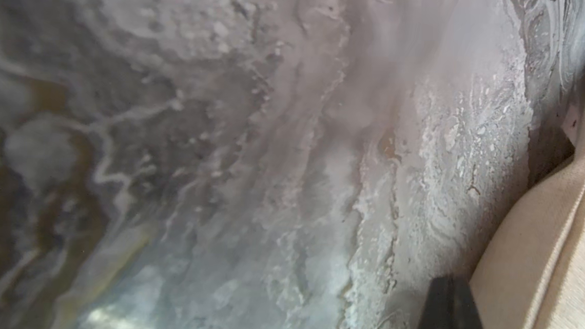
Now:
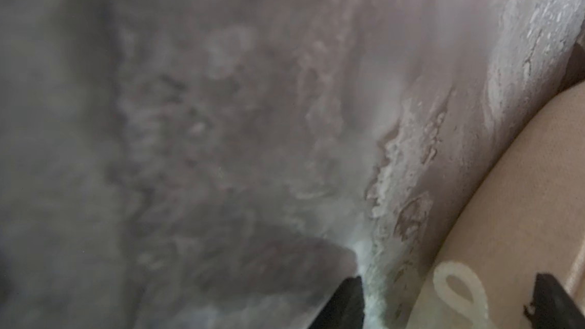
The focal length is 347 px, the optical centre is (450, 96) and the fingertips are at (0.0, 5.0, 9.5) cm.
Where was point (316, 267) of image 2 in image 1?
out of view
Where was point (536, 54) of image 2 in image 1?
[479, 179]
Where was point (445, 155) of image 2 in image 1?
[407, 280]
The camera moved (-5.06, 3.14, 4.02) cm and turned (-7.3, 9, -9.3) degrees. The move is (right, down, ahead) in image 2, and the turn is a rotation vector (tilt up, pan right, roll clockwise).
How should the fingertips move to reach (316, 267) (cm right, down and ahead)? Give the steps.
Same point in image 1: out of view, so can't triangulate
Depth by eye ≈ 8.3 cm
Right of the camera ≈ -3.2 cm
Down from the camera ≈ 3.9 cm
Offset = (right, down, depth) − fingertips = (-3.2, 3.9, 8.3) − (0.0, 5.0, 9.5) = (-3.2, -1.1, -1.2) cm
Would the fingertips close on that exact spot? maybe
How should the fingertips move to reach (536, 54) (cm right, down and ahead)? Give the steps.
Same point in image 1: (479, 179)
Lens distortion: small
Corrected for the turn = (479, 179) rotated by (7.3, -9, 9.3) degrees = (415, 133)
Parallax in x = 415 − 536 = -121 px
Pixels from centre = 415 − 450 = -35 px
Depth = (focal length × move right − pixels from centre × move ahead) / parallax = (347 × (-5.06) − (-35) × 4.02) / (-121) = (-1755.82 − (-140.7)) / (-121) = -1615.12 / (-121) = 13.3 cm
Right of the camera = (x − centre x) × depth / focal length = (536 − 450) × 13.3 / 347 = 3.3 cm
Down from the camera = (y − centre y) × depth / focal length = (54 − 96) × 13.3 / 347 = -1.6 cm
Offset = (right, down, depth) − fingertips = (3.3, -1.6, 13.3) − (0.0, 5.0, 9.5) = (3.3, -6.6, 3.8) cm
Would the fingertips close on that exact spot? no
